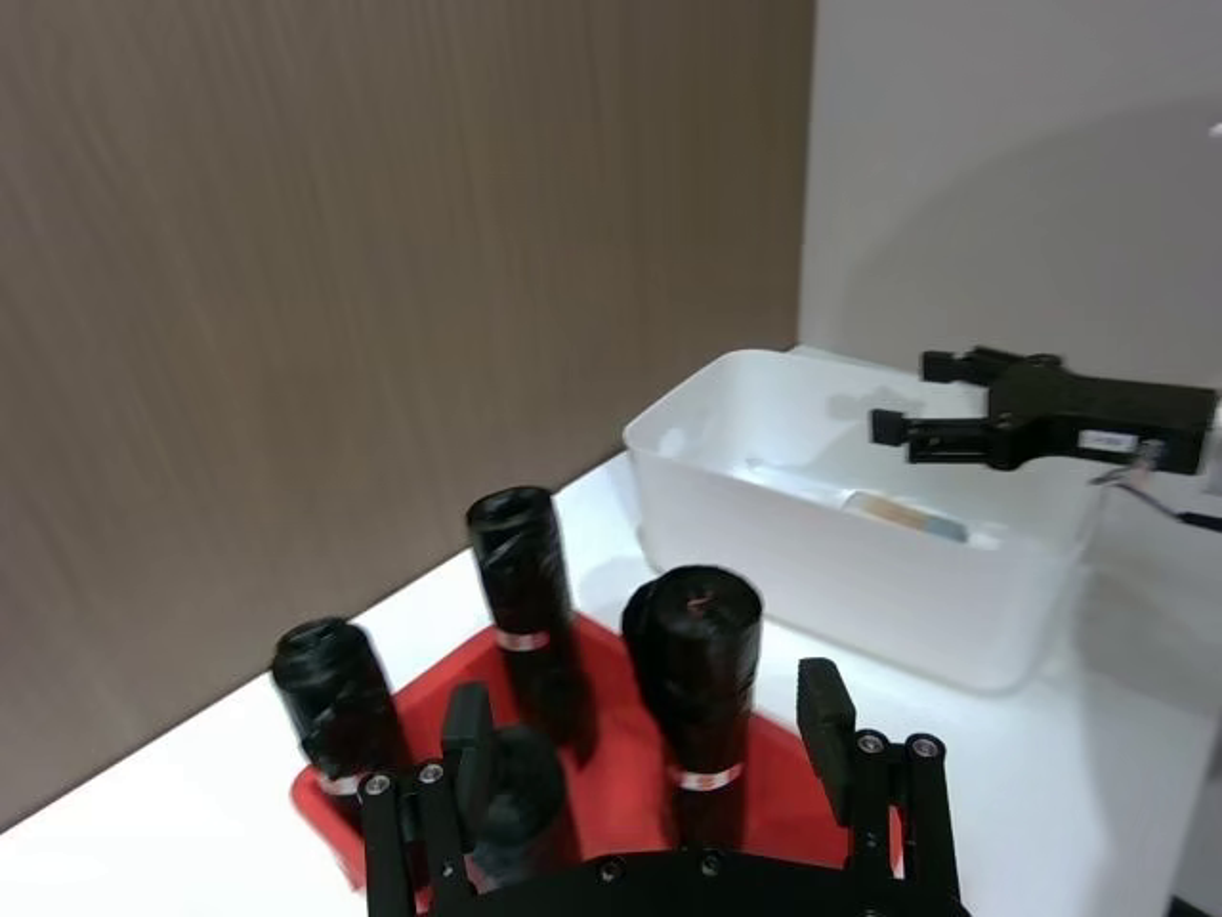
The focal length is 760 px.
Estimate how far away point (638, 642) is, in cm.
31.4
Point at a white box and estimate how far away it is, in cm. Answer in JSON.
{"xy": [753, 453], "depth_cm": 69.0}
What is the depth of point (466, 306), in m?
0.566
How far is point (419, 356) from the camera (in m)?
0.548
